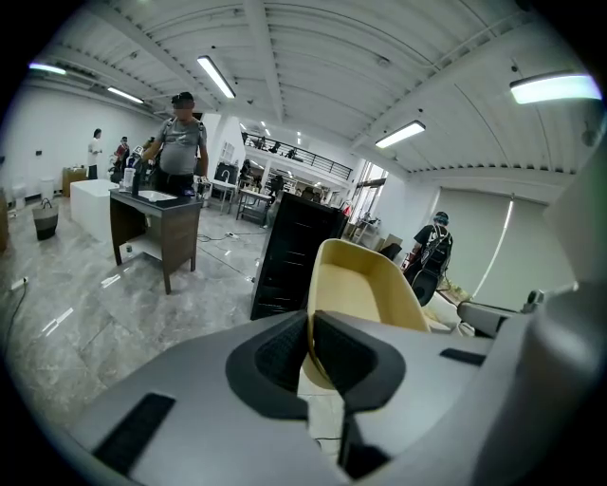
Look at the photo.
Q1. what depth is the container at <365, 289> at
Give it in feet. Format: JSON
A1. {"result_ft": 0.5}

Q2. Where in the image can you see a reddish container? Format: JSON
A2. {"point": null}

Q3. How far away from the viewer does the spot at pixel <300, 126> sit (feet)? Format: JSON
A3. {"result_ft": 10.0}

